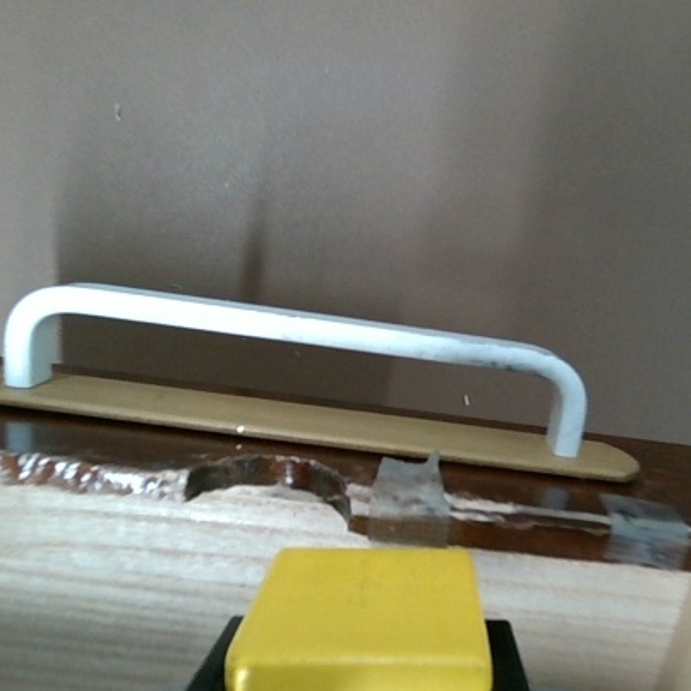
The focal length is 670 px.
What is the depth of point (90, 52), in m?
0.295
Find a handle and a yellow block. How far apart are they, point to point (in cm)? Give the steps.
Handle: pixel (295, 335), depth ≈ 18.7 cm
Yellow block: pixel (359, 678), depth ≈ 12.8 cm
Difference across the image ≈ 7.7 cm
Depth difference = 18.7 - 12.8 = 5.9 cm
Total distance = √(difference across the image² + depth difference²) = √(7.7² + 5.9²) = 9.7 cm
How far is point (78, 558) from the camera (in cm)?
24.2
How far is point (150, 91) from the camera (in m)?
0.301
